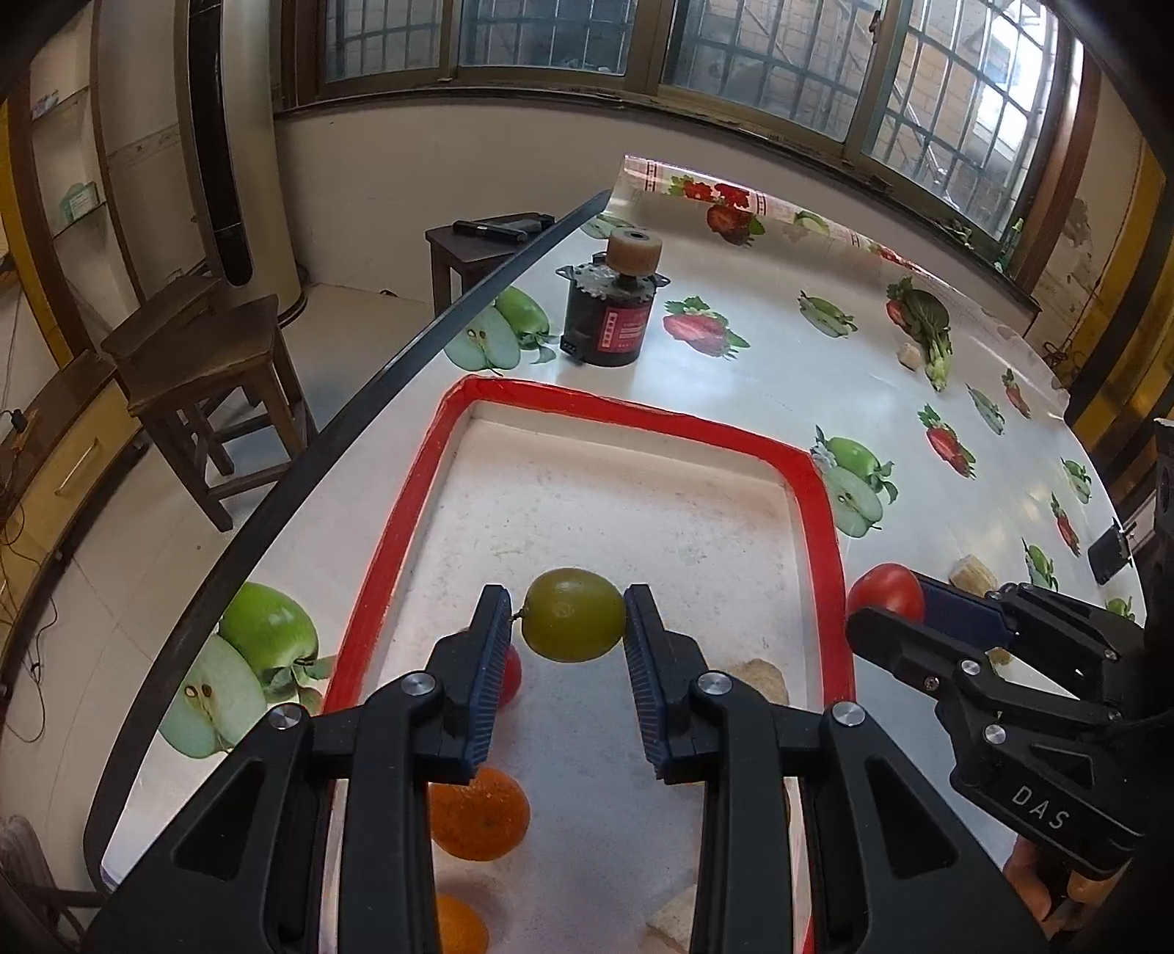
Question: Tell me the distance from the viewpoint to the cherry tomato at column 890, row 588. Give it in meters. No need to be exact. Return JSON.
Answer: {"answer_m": 0.12}

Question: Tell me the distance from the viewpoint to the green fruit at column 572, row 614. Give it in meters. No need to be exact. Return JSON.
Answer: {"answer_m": 0.11}

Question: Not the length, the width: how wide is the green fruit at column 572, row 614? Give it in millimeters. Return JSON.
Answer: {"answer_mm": 27}

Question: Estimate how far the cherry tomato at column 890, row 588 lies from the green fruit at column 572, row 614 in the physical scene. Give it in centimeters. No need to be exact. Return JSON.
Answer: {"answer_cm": 11}

